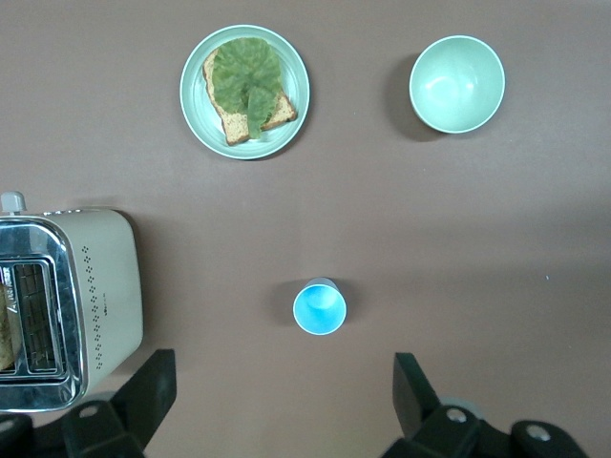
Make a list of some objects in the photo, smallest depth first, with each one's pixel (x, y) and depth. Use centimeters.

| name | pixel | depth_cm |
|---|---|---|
| white toaster | [71, 315] | 45.2 |
| green lettuce leaf | [246, 72] | 55.2 |
| mint green bowl | [456, 84] | 56.0 |
| bread slice | [235, 127] | 56.7 |
| mint green plate | [200, 115] | 57.6 |
| blue cup | [320, 308] | 60.0 |

